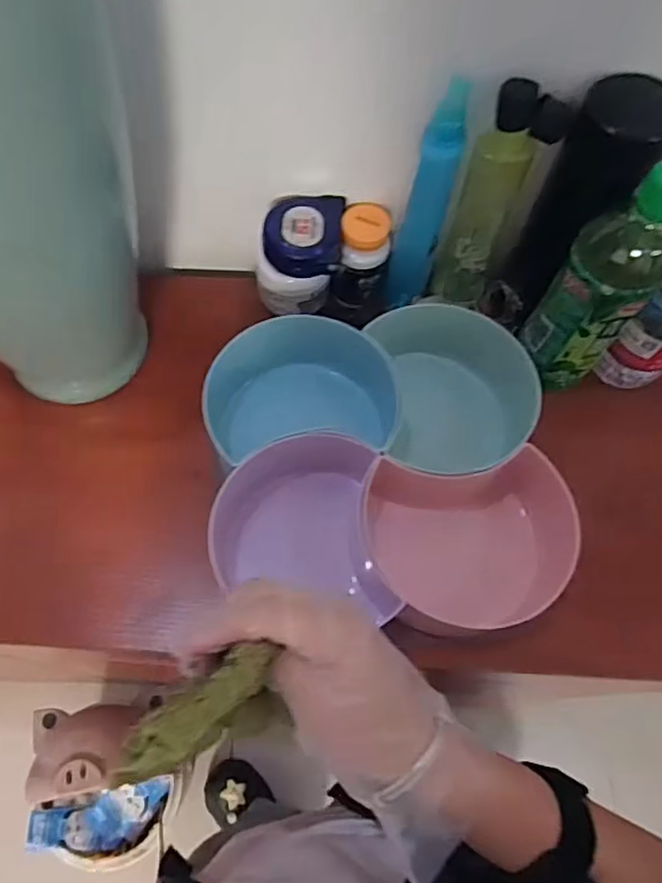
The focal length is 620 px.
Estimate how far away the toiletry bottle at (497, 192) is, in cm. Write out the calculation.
Endpoints: (535, 81), (437, 302)
Physical size ≈ 19.1 cm
Apparent size = √((535 − 437)² + (302 − 81)²) = 242 px
Distance from the camera = focal length × physical size ÷ apparent size = 620 × 19.1 ÷ 242 = 48.9 cm
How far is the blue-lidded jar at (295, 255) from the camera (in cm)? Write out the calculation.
Endpoints: (300, 195), (300, 314)
Physical size ≈ 10.4 cm
Apparent size = 314 − 195 = 119 px
Distance from the camera = focal length × physical size ÷ apparent size = 620 × 10.4 ÷ 119 = 54.2 cm
